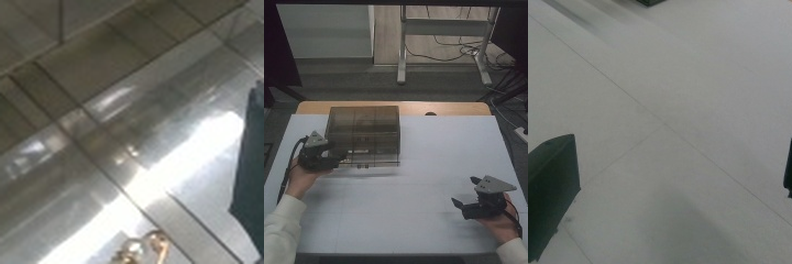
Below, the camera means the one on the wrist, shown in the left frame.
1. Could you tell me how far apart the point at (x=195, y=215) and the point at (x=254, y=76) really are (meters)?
0.079 meters.
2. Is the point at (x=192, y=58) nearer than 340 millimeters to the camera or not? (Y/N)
Y.
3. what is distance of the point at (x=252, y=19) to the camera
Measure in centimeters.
22.8 centimeters.
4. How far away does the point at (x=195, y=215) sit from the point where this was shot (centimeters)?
20.5 centimeters.
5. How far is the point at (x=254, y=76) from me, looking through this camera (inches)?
10.0 inches.
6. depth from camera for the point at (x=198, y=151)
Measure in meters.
0.223 meters.
